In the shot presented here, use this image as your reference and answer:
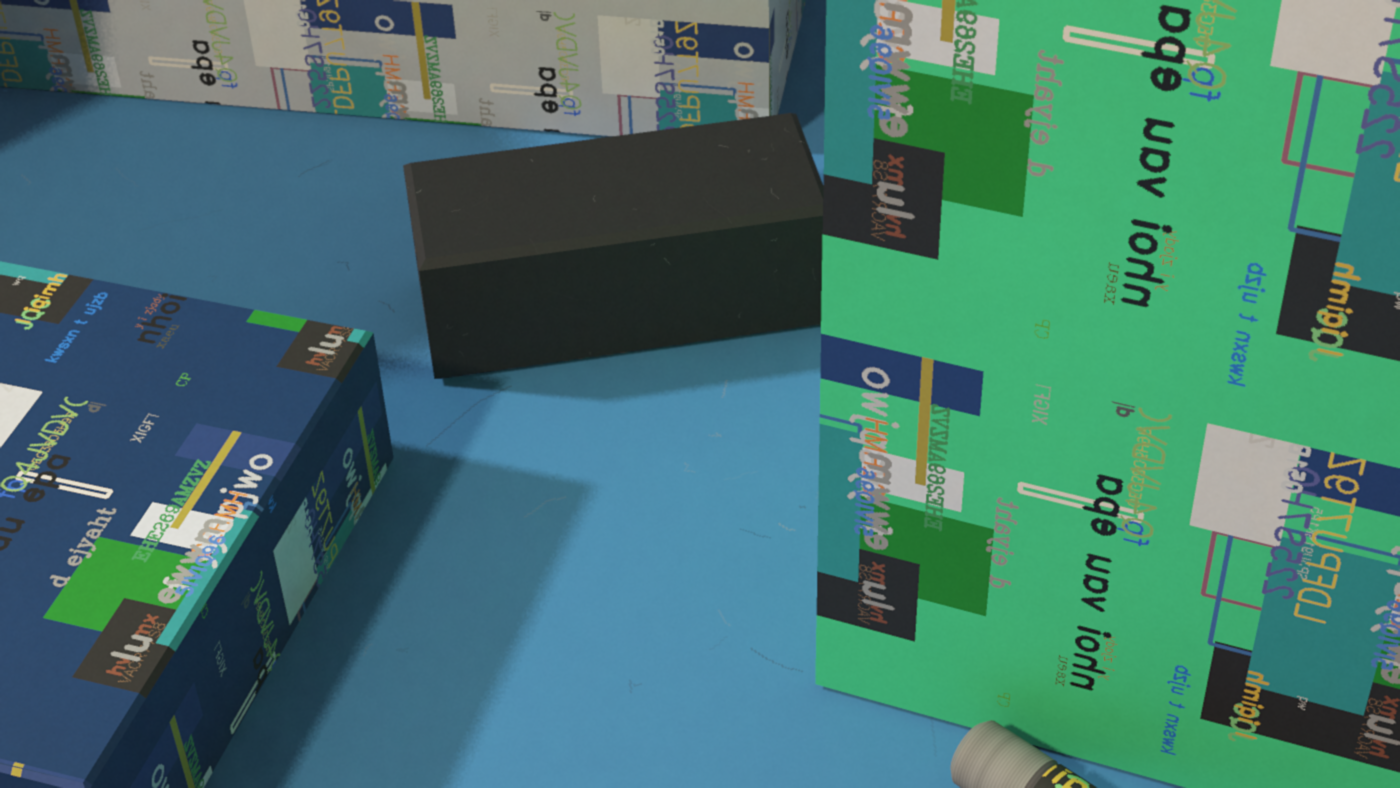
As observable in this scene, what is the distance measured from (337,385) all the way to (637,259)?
0.181 feet

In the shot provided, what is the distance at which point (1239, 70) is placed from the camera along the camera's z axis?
0.225 meters

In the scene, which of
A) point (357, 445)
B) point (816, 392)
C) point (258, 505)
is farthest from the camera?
point (816, 392)

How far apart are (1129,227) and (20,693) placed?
147 millimetres

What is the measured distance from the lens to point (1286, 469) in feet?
0.842

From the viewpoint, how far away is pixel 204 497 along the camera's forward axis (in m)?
0.305

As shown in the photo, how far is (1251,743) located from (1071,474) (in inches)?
1.87

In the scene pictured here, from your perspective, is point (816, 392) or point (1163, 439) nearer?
point (1163, 439)

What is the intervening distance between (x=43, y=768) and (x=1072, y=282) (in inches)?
5.31

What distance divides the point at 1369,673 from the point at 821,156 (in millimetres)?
163

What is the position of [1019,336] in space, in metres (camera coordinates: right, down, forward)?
(0.036, -0.007, 0.258)

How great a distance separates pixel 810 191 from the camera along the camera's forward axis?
1.167 feet

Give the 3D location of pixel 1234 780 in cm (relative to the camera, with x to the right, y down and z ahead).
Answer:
(6.9, 5.0, 29.4)

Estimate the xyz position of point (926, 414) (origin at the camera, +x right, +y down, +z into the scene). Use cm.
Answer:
(2.7, 0.2, 27.2)

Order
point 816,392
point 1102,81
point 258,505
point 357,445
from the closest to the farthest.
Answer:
point 1102,81 < point 258,505 < point 357,445 < point 816,392

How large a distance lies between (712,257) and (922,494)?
0.085m

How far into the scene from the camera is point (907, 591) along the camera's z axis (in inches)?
11.56

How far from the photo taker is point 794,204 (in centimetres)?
35.3

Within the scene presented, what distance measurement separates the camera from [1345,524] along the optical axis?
25.9 centimetres

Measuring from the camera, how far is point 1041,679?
295 mm

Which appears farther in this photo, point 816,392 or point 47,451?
point 816,392

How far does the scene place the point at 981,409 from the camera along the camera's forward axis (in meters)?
0.268
